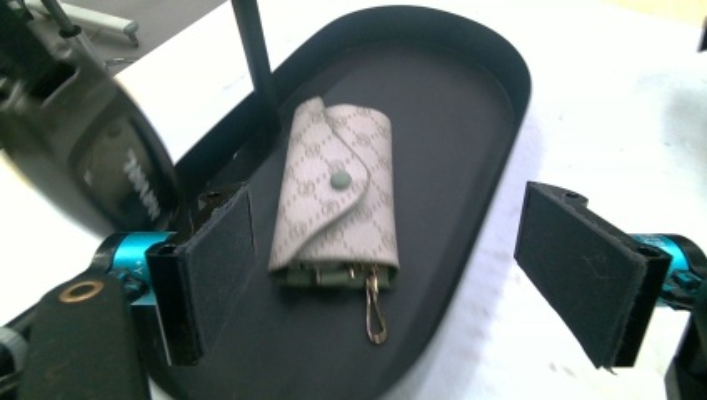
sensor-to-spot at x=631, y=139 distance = 24.6 cm
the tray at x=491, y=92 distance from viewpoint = 26.8 cm
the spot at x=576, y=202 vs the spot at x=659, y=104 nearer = the spot at x=576, y=202
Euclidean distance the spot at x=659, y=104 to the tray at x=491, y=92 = 12.5 cm
